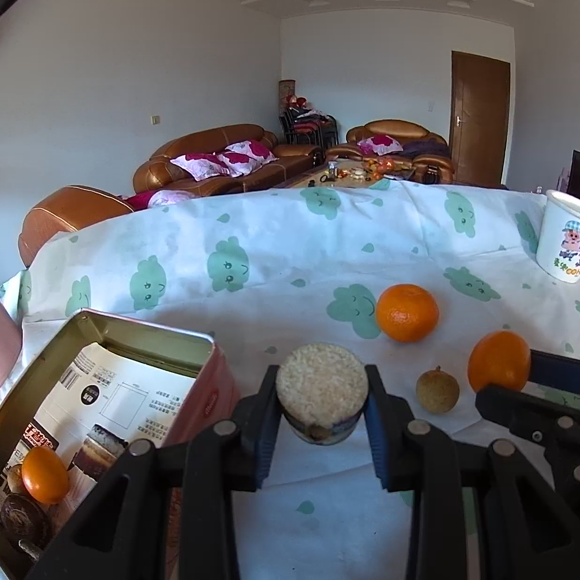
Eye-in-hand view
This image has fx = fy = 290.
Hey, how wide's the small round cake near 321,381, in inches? About 1.2 in.
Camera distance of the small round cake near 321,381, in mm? Depth: 97 mm.
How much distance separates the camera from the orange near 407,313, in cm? Somewhere near 19.0 cm.
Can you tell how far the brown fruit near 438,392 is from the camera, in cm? Roughly 14.6 cm.
